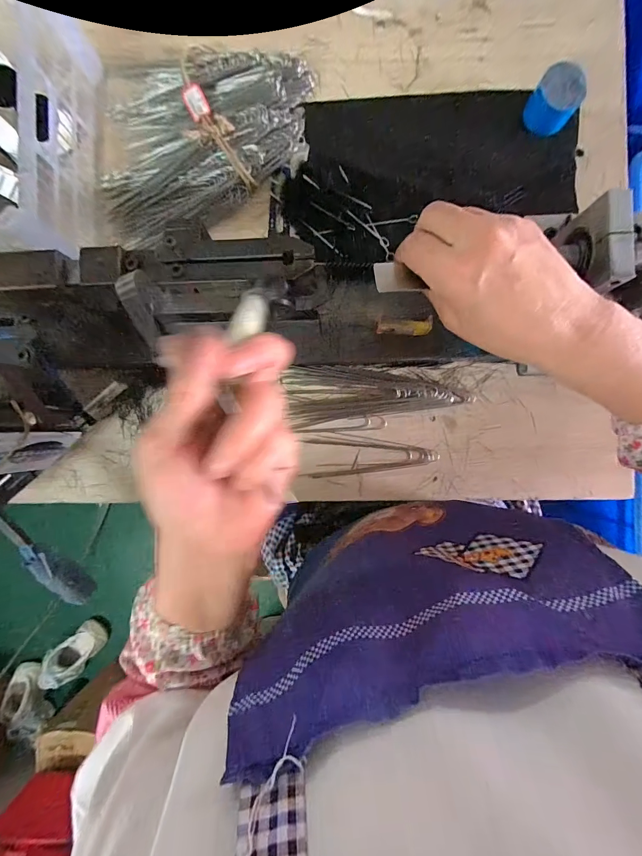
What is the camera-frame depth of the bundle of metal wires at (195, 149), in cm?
40.6
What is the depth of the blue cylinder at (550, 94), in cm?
38.5
